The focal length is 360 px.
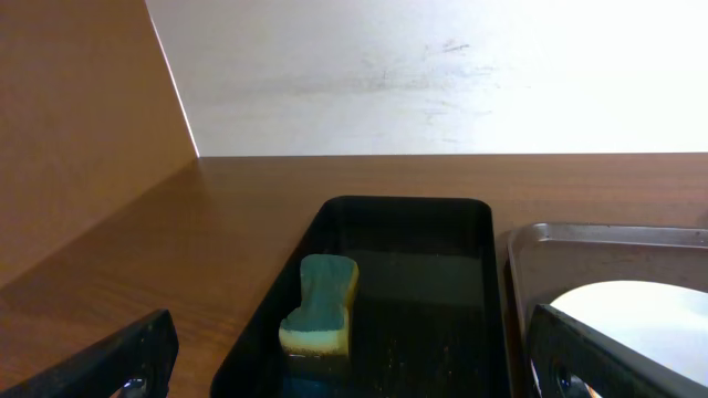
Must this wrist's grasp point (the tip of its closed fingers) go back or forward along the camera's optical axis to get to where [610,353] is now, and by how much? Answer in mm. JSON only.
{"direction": "back", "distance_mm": 26}

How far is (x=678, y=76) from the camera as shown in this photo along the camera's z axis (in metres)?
0.473

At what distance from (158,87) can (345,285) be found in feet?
1.758

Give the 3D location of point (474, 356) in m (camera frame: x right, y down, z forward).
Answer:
(0.092, 0.120, 0.274)

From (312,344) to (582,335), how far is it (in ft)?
0.758

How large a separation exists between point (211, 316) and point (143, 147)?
39.6 cm

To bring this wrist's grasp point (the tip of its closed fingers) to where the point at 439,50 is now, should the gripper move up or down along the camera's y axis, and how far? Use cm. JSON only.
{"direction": "up", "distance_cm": 25.4}

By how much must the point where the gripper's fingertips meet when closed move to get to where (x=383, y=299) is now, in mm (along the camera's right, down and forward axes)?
(28, 59, 241)

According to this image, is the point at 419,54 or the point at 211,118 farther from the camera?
the point at 211,118

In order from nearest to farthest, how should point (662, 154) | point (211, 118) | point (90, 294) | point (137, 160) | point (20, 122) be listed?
point (90, 294) < point (20, 122) < point (662, 154) < point (137, 160) < point (211, 118)

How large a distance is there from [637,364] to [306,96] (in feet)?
1.959

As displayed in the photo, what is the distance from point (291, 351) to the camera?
28.2 cm

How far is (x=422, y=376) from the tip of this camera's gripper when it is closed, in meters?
0.201

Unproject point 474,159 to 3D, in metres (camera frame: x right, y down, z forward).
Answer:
(0.191, -0.065, 0.575)

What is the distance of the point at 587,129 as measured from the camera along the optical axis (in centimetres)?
53.2

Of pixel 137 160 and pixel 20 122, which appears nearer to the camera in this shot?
pixel 20 122

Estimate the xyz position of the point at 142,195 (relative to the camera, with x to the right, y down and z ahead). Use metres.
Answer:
(-0.361, -0.008, 0.606)

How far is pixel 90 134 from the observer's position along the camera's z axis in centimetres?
51.9

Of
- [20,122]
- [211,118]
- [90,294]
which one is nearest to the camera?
[90,294]

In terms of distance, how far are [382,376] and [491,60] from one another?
1.486 feet

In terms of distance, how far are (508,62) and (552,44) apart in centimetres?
5.9

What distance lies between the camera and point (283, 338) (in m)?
0.281

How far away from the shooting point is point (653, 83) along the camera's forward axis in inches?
19.01

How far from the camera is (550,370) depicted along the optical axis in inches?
3.29

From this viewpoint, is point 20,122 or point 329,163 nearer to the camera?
point 20,122

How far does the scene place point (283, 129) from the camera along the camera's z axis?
2.140 ft

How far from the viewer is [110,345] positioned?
72mm
